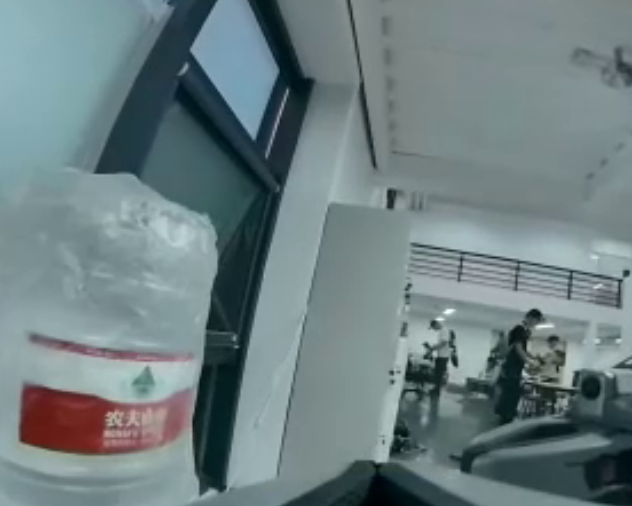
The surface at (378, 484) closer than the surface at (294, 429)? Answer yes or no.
yes
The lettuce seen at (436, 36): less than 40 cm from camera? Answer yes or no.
I can't find the lettuce in this picture.
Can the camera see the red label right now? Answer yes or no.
yes
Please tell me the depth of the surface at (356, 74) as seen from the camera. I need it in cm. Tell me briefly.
The depth is 189 cm.
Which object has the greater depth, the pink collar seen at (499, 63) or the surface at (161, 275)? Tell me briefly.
I can't spot any pink collar.
